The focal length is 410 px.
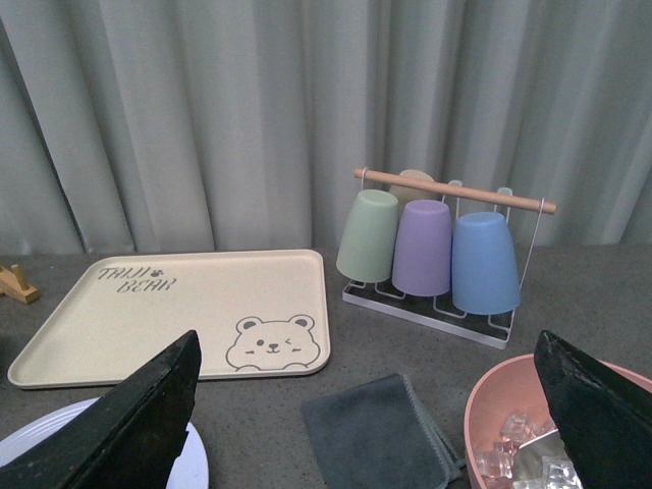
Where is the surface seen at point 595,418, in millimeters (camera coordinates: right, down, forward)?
(54, 34, 81)

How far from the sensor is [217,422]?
427 mm

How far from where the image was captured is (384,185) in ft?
1.969

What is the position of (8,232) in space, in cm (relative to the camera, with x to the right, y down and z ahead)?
(-56.1, -2.9, 70.9)

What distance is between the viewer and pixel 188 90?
23.90 inches

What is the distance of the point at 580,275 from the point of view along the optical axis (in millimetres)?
659

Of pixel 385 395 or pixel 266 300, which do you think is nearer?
pixel 385 395

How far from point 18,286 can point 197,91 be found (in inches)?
15.69

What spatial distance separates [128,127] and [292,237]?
31.1 cm

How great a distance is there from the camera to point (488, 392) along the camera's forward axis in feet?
1.152

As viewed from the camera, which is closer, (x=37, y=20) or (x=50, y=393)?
(x=50, y=393)

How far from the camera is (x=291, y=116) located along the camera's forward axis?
0.621m

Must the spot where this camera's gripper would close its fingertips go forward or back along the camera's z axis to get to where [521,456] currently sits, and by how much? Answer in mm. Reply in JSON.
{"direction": "forward", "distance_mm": 232}

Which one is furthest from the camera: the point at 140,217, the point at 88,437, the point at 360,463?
the point at 140,217

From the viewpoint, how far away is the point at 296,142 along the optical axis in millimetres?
642

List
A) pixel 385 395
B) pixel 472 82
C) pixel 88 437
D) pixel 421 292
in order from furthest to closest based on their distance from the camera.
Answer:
pixel 472 82 > pixel 421 292 > pixel 385 395 > pixel 88 437

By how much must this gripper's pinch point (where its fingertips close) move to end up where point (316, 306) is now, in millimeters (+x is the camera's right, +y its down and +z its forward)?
(-23, 61, 492)

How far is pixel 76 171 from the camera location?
0.630 meters

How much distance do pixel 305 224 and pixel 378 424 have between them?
38.9 centimetres

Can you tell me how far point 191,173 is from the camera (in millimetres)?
660

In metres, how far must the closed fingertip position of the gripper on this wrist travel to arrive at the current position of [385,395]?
0.369

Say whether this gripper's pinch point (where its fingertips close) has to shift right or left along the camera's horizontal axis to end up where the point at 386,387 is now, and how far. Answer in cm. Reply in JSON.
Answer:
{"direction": "right", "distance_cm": 5.8}

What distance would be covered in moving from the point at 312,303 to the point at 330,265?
112mm

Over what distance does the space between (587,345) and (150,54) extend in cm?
69.9

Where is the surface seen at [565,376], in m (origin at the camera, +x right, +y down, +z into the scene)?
(0.053, 0.028, 0.089)

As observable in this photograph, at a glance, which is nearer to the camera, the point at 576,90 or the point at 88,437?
the point at 88,437

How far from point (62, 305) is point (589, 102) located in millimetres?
847
